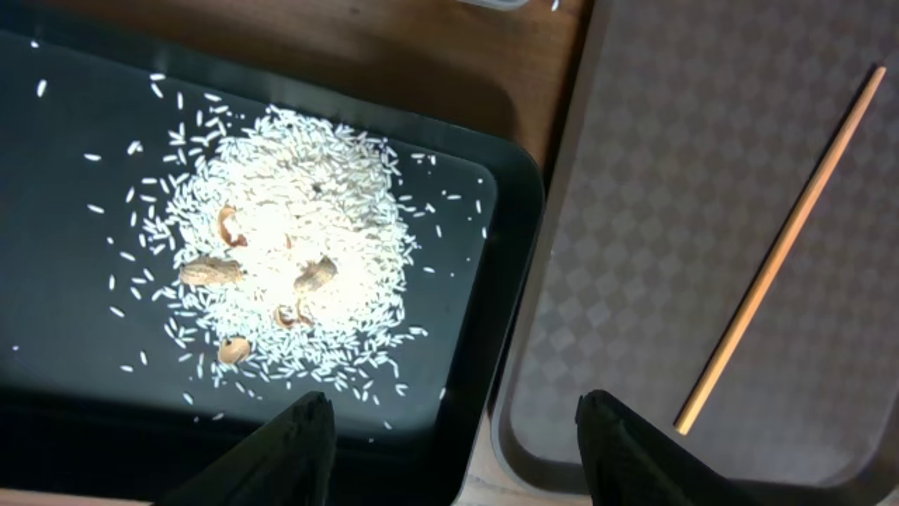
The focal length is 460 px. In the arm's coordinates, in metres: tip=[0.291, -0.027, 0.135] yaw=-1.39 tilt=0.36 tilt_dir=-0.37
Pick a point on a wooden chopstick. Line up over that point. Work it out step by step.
Wooden chopstick: at (816, 184)
Where the gripper would land: (398, 279)
Gap right in the image ≈ 0.245 m
Gap up in the image ≈ 0.050 m
Image right, in the arm's axes = (cos(yaw), sin(yaw)) = (cos(-1.39), sin(-1.39)) = (0.180, -0.984)
Image up, in the arm's axes = (-sin(yaw), cos(yaw)) = (0.984, 0.180)
Move = gap right × image right + gap up × image up = 0.245 × (0.180, -0.984) + 0.050 × (0.984, 0.180) = (0.093, -0.232) m
New position = tip + move = (0.291, -0.027) + (0.093, -0.232) = (0.384, -0.259) m
Distance to move = √(0.093² + (-0.232)²) = 0.250 m
Lined up already (within 0.02 m)? 0.250 ≥ 0.02, so no
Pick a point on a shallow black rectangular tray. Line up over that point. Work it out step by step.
Shallow black rectangular tray: at (101, 444)
Where the gripper would land: (398, 279)
Gap right in the image ≈ -0.139 m
Gap up in the image ≈ -0.073 m
Image right, in the arm's axes = (cos(yaw), sin(yaw)) = (cos(-1.39), sin(-1.39)) = (0.180, -0.984)
Image up, in the arm's axes = (-sin(yaw), cos(yaw)) = (0.984, 0.180)
Move = gap right × image right + gap up × image up = -0.139 × (0.180, -0.984) + (-0.073) × (0.984, 0.180) = (-0.097, 0.124) m
New position = tip + move = (0.291, -0.027) + (-0.097, 0.124) = (0.194, 0.097) m
Distance to move = √((-0.097)² + 0.124²) = 0.157 m
Lined up already (within 0.02 m)? 0.157 ≥ 0.02, so no
